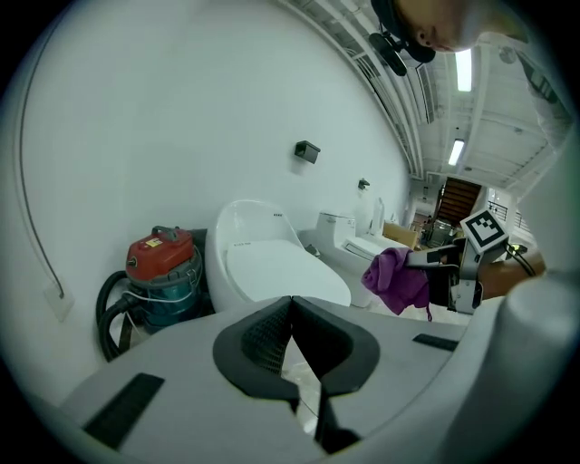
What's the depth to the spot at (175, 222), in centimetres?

67.4 centimetres.

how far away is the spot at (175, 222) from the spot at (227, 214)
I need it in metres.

0.451 metres.

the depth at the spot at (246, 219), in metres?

0.599 metres.

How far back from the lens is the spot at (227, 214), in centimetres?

52.6 centimetres.

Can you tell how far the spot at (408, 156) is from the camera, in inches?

108.9 inches.

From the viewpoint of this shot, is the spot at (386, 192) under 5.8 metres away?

Yes.

